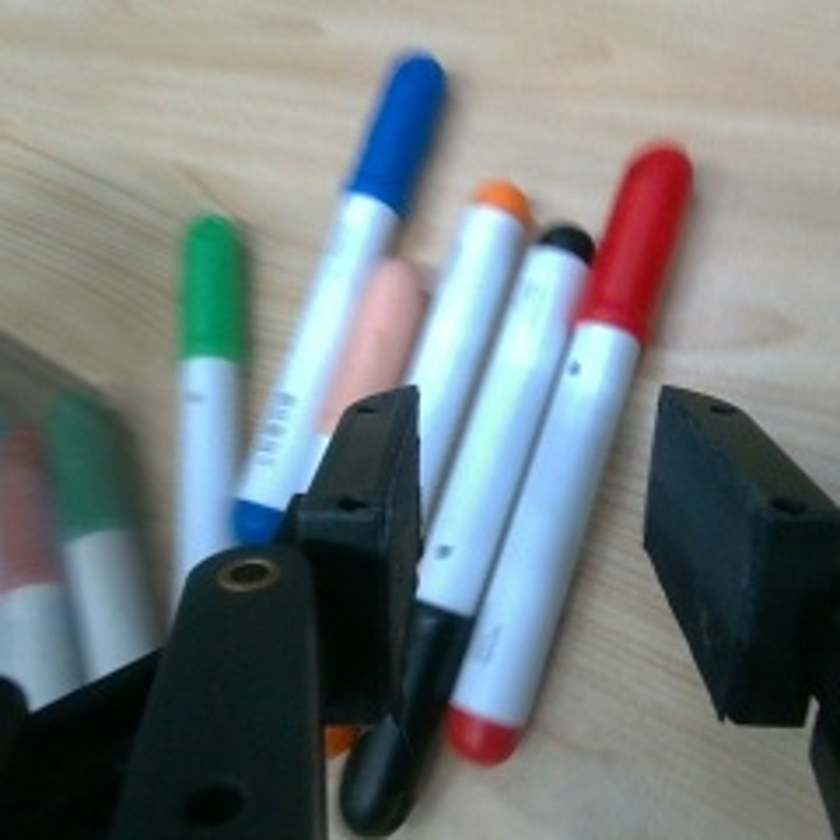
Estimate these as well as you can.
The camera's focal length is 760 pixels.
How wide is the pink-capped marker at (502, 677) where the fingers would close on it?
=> I'd estimate 13 millimetres.
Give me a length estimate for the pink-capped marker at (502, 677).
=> About 134 millimetres, I think.
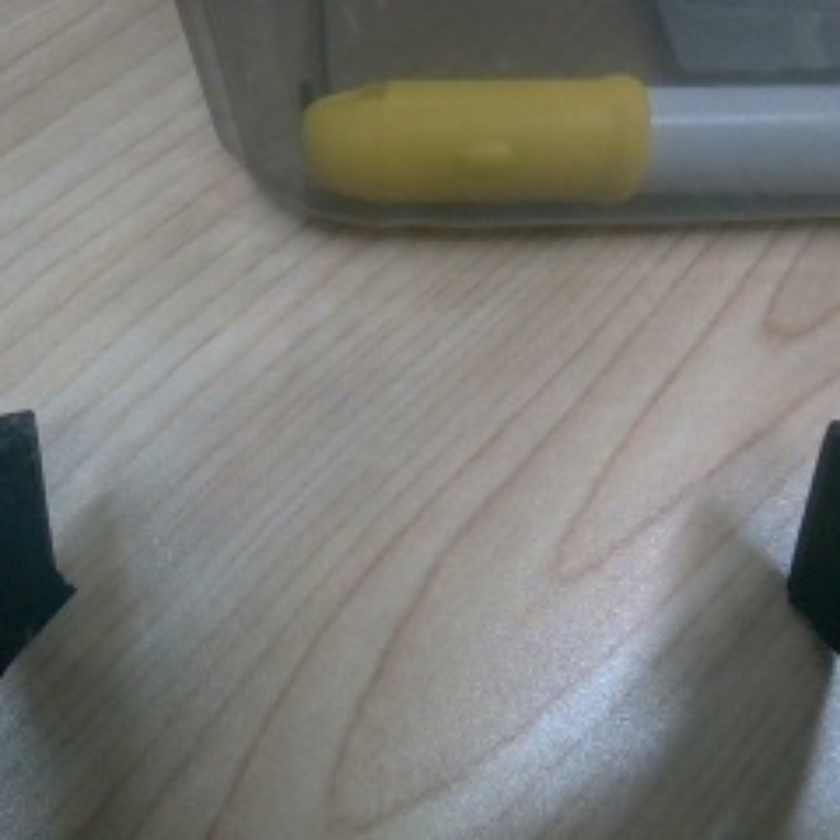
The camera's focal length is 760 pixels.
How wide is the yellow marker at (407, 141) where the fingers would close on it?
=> I'd estimate 16 millimetres.
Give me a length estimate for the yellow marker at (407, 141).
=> About 47 millimetres, I think.
